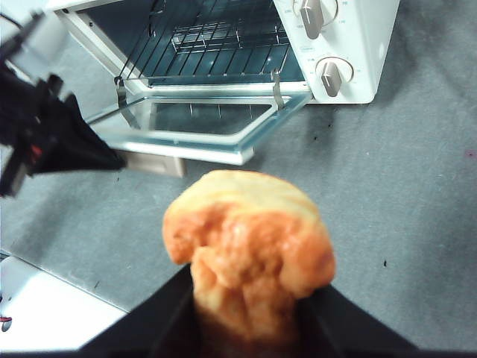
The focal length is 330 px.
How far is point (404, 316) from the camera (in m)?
0.280
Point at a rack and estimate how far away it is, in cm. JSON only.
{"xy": [215, 41], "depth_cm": 54.2}
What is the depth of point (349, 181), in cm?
35.6
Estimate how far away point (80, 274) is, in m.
0.454
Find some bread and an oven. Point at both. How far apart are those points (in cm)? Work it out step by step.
Bread: at (250, 238), depth ≈ 8.0 cm
Oven: at (350, 60), depth ≈ 31.2 cm
Gap in the image plane ≈ 15.7 cm
Depth gap = 31.2 - 8.0 = 23.2 cm
Total distance = √(gap in the image plane² + depth gap²) = √(15.7² + 23.2²) = 28.0 cm
